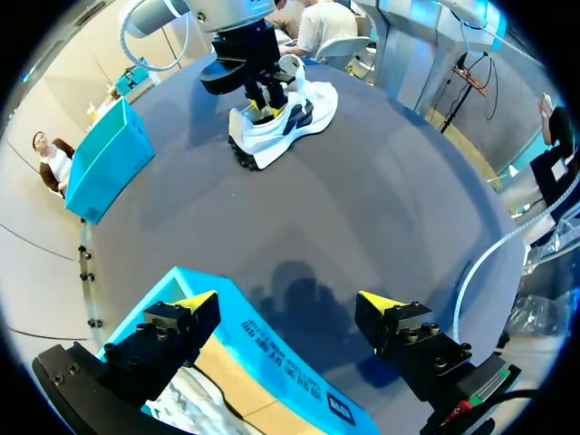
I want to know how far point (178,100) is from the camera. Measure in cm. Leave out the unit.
51.7
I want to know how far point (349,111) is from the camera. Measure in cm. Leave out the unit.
40.9
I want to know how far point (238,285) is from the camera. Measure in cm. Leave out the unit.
29.1
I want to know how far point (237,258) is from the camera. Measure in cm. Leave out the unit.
30.6
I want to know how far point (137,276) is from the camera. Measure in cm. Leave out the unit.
30.6
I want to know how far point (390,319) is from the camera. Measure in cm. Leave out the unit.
6.9
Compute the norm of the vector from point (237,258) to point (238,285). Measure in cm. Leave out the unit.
4.4
